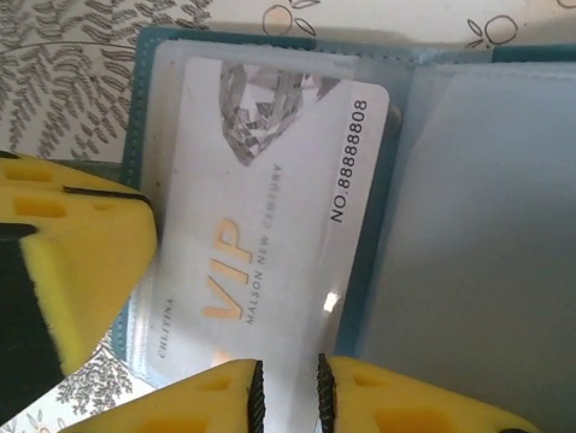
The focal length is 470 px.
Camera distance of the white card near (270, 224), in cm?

10.7

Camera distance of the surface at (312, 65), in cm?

9.7

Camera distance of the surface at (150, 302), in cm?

13.3

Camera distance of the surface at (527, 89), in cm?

7.5

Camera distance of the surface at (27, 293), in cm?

8.9

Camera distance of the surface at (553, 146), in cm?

7.4

